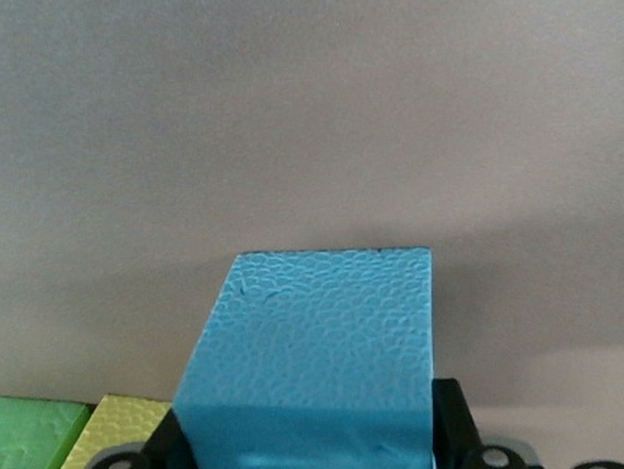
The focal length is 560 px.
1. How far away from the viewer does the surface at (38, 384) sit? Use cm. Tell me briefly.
In this image, the depth of the surface at (38, 384) is roughly 22.6 centimetres.
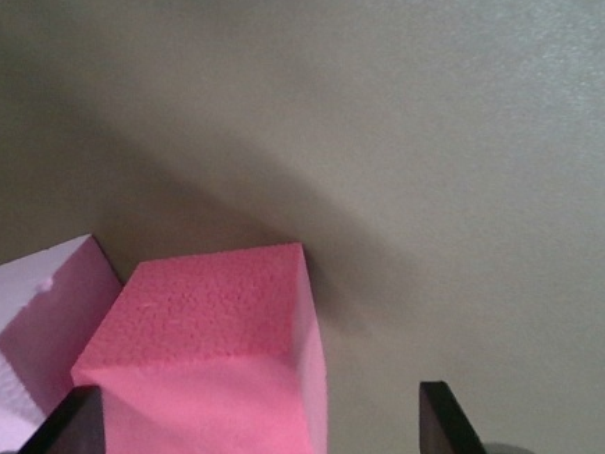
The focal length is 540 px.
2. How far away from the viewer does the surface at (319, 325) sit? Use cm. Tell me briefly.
In this image, the depth of the surface at (319, 325) is roughly 20.4 centimetres.
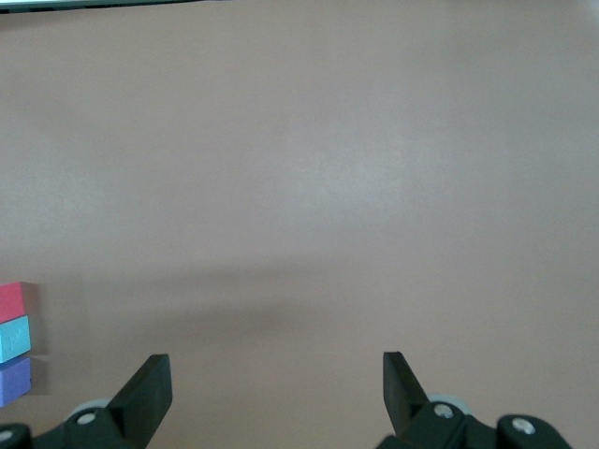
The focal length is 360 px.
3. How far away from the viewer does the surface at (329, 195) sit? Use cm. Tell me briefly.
In this image, the depth of the surface at (329, 195) is roughly 62.4 centimetres.
